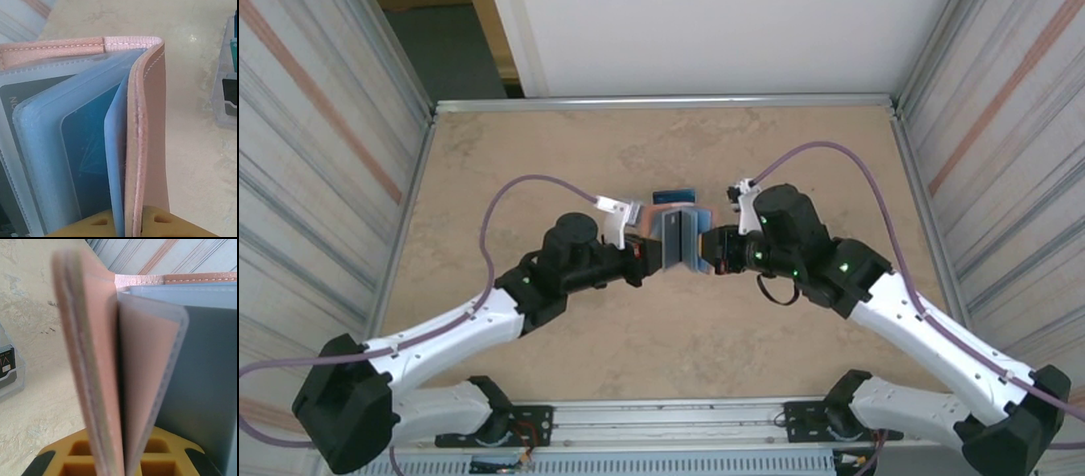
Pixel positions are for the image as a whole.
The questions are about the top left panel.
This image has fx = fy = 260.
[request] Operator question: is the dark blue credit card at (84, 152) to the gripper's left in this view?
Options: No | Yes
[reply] Yes
